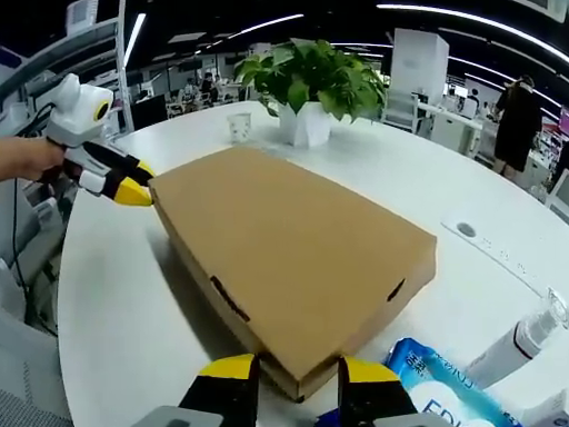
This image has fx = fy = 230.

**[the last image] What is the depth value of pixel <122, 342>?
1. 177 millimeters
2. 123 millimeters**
1

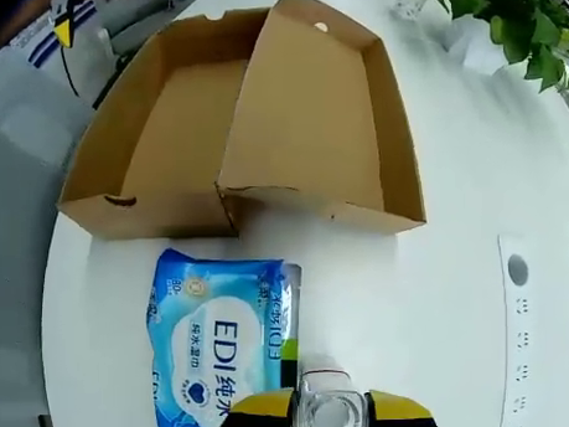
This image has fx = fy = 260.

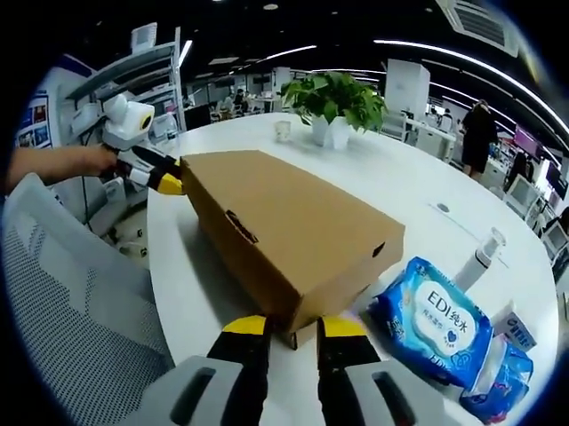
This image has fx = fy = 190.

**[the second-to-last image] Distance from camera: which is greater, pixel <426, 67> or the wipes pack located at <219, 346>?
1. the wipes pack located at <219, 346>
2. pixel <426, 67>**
2

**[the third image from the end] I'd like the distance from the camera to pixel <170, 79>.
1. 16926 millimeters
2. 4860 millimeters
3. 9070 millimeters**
2

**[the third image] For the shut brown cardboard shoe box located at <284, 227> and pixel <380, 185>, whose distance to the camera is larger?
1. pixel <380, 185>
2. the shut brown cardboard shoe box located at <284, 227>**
1

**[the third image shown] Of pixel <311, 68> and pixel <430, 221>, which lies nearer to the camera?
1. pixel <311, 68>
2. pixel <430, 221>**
2

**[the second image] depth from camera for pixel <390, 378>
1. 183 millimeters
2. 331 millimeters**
1

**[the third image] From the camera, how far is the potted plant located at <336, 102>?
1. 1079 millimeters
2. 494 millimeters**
2

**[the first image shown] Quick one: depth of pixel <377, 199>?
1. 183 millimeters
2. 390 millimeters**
2

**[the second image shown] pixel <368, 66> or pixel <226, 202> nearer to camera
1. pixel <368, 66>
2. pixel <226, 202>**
2

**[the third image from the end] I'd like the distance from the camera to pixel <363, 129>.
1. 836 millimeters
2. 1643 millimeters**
1

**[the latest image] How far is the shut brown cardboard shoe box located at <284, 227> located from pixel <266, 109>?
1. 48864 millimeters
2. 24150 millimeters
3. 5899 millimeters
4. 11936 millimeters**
3

